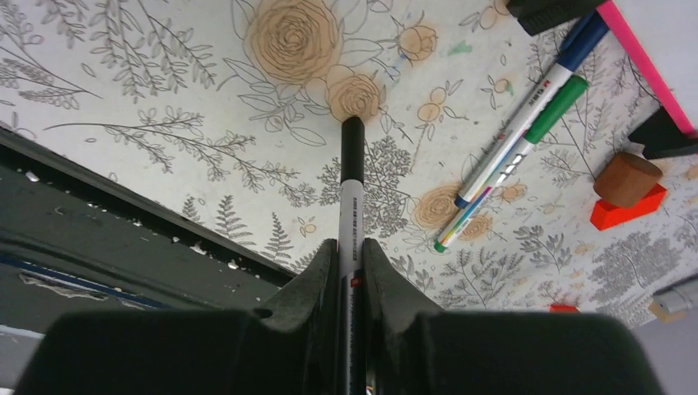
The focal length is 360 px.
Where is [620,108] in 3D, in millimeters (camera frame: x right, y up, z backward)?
(169, 59, -223)

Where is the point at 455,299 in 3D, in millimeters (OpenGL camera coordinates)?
(98, -93, -338)

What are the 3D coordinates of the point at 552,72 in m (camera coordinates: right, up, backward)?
(0.106, 0.069, -0.187)

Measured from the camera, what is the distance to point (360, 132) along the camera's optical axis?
0.176 meters

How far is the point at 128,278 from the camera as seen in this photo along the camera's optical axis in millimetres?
222

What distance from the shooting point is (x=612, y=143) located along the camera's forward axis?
9.56 inches

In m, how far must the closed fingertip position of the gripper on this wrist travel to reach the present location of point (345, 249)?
0.017

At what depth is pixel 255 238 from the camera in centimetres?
22.5

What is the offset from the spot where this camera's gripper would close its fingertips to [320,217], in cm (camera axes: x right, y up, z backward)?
(-1.9, 0.8, -7.7)

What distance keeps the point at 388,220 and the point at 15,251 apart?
8.39 inches

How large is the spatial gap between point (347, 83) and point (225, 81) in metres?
0.056

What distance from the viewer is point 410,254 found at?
0.274m

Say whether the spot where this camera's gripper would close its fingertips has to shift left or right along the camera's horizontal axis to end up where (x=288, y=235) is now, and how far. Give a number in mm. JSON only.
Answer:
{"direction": "left", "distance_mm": 40}

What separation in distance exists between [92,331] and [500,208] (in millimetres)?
266

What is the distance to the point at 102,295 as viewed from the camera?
0.222 m

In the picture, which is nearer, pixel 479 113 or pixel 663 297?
pixel 479 113

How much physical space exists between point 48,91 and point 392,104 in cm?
15.1

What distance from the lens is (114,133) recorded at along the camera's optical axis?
6.35 inches

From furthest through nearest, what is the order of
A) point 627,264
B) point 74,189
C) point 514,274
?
point 627,264, point 514,274, point 74,189

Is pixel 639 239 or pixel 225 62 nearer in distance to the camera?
pixel 225 62

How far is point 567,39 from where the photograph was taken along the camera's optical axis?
7.04 inches

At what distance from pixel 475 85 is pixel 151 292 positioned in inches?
9.36

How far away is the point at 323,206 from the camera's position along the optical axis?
22.1 cm

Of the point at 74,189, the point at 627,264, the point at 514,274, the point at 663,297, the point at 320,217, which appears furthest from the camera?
the point at 663,297

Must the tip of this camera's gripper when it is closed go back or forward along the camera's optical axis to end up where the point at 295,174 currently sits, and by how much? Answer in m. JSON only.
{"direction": "forward", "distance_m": 0.050}

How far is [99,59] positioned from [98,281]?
14.1 cm
